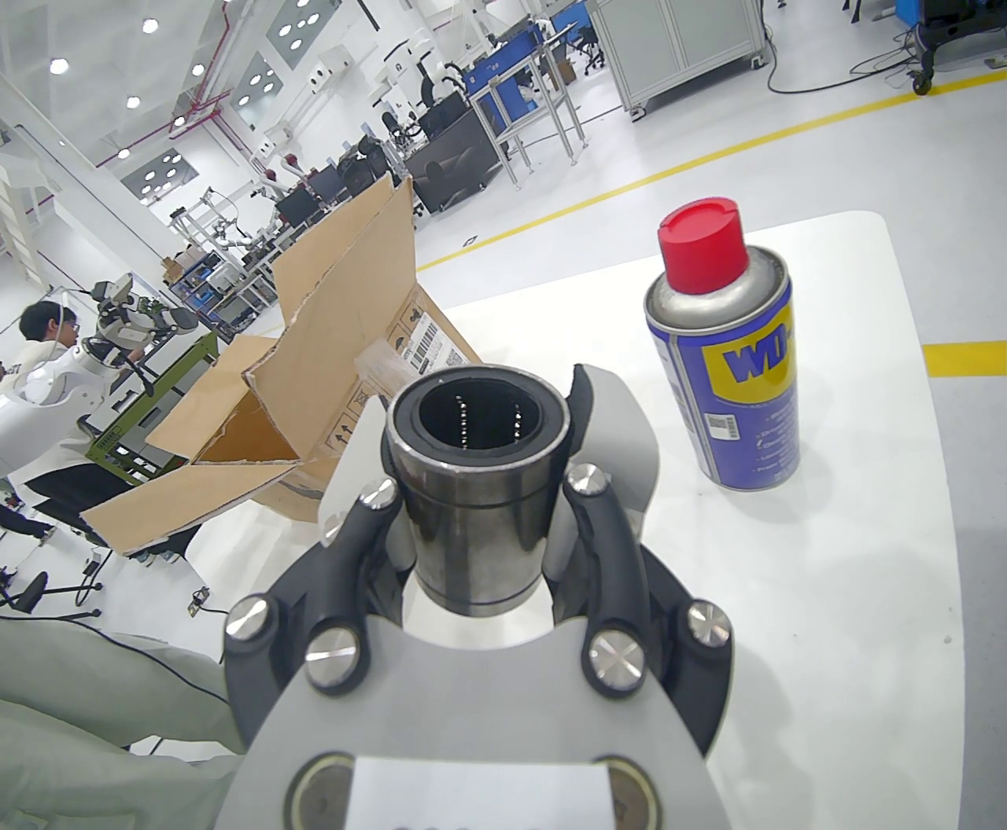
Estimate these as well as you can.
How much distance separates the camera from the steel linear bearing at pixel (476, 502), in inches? approx. 3.6 inches
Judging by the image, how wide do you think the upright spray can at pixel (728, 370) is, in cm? approx. 6.4 centimeters
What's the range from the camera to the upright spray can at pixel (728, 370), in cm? approx. 17.7 centimeters
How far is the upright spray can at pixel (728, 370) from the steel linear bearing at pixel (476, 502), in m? approx. 0.152 meters
